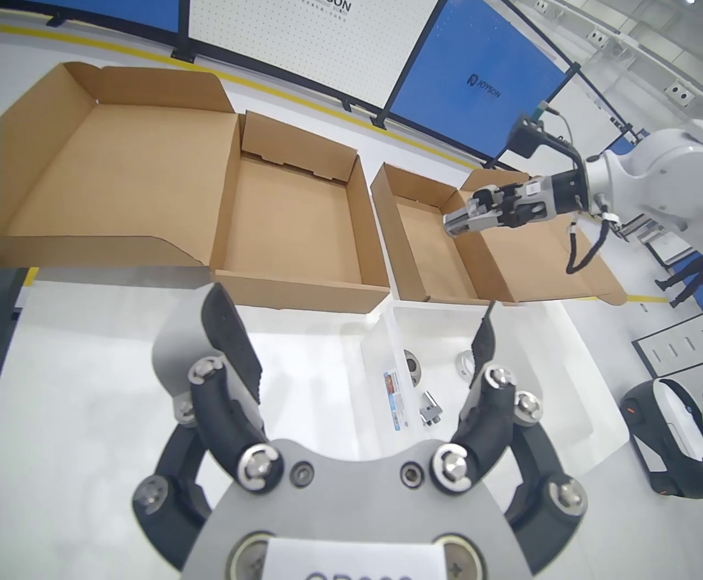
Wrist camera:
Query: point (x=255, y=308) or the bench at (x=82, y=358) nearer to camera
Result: bench at (x=82, y=358)
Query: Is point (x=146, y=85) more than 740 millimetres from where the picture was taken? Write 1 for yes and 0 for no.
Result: 0
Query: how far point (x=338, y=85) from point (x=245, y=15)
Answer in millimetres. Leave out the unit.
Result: 671
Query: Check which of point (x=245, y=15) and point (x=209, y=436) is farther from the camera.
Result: point (x=245, y=15)
